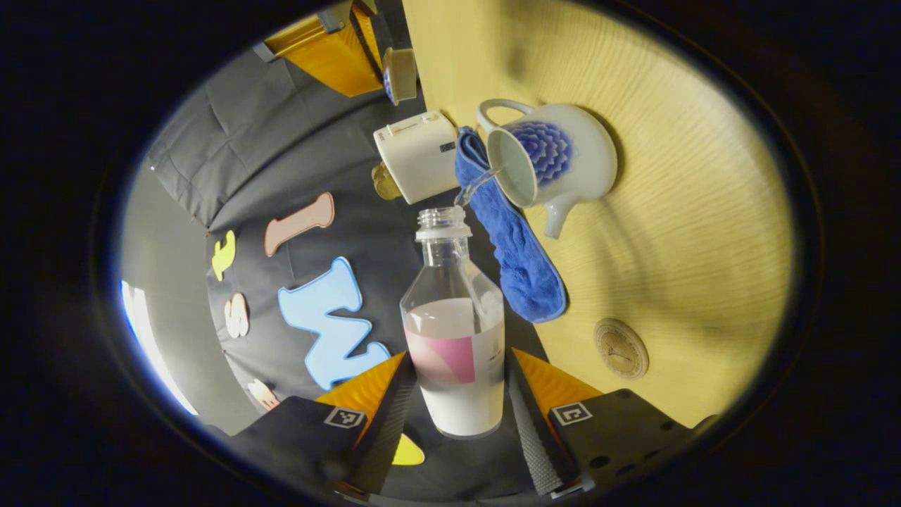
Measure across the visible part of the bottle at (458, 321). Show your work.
Physical size: about 5.3 cm
Edges: (403, 329), (504, 316)
Size in the image = sqrt((504 - 403)^2 + (329 - 316)^2) = 102 px
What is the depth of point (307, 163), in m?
0.552
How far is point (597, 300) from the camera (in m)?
0.219
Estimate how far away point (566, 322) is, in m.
0.325
